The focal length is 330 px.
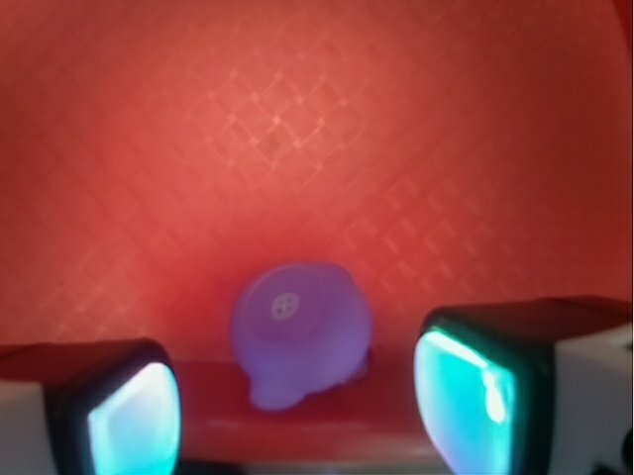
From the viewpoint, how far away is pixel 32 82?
85mm

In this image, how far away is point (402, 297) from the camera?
0.095 metres

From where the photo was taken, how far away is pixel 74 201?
8.8cm

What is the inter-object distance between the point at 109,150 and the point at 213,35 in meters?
0.043

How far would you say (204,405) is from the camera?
0.079m

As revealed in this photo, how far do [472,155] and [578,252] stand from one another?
48 millimetres

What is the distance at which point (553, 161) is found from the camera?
9.6 cm

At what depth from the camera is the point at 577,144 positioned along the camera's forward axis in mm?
96

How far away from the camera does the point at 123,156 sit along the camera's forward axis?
0.088 m

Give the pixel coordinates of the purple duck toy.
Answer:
(300,332)

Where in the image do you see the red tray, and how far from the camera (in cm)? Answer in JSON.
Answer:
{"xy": [296, 147], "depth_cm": 9.1}

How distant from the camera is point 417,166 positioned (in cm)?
9.3

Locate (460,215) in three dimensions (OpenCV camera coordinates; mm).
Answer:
(47, -8, 95)

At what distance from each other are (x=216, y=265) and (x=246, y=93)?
0.049 meters

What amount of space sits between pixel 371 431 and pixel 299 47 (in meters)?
0.101

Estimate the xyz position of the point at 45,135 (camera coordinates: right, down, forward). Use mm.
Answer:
(-72, -30, 86)
